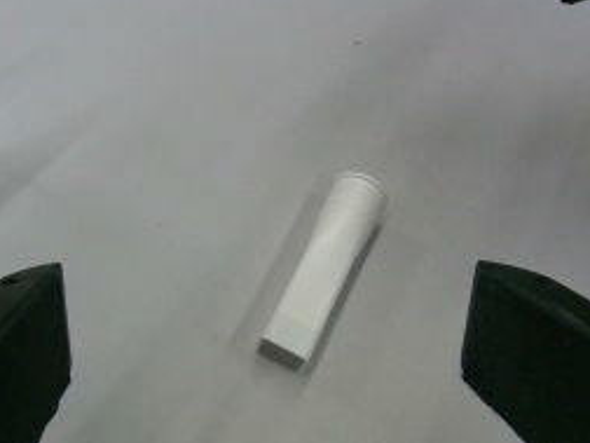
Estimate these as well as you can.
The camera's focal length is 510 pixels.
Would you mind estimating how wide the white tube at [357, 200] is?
0.019 m
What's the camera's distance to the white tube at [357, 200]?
Approximately 0.219 m.
